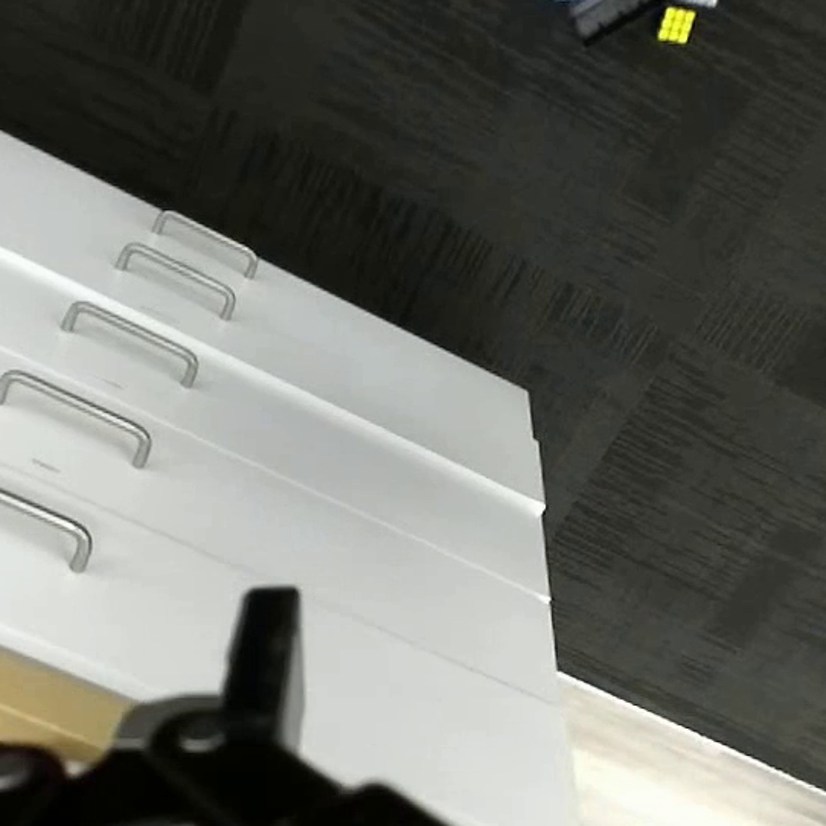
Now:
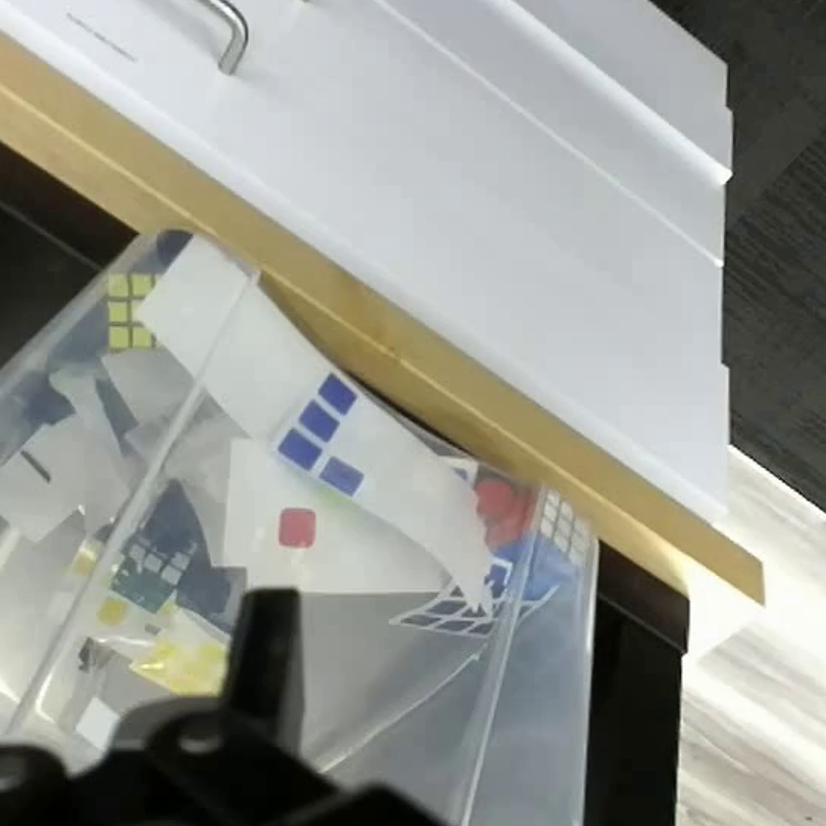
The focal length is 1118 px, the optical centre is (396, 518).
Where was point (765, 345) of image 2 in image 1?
[626, 606]
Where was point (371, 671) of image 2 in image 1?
out of view
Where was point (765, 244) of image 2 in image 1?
[602, 520]
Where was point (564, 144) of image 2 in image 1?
[389, 527]
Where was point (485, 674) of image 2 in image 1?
out of view
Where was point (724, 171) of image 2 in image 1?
[537, 503]
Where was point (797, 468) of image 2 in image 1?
[684, 708]
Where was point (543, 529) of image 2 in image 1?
out of view
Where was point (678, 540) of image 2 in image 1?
out of view
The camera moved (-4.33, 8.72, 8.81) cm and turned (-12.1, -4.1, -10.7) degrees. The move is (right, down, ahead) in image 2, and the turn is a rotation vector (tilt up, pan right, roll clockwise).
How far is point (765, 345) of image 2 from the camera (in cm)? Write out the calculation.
In image 1: (626, 606)
Lens distortion: small
Corrected for the turn = (626, 606) rotated by (12.1, 4.1, 10.7) degrees = (712, 419)
Parallax in y = 419 - 345 = 74 px
Pixels from centre = 419 - 518 = -99 px
Depth = (focal length × move down - pixels from centre × move ahead) / parallax = (1118 × 8.72 - (-99) × 8.81) / 74 = (9748.96 - (-872.19)) / 74 = 10621.15 / 74 = 143.5 cm
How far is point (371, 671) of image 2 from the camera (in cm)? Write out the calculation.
In image 1: out of view, so can't triangulate
Depth by eye ≈ 39.0 cm
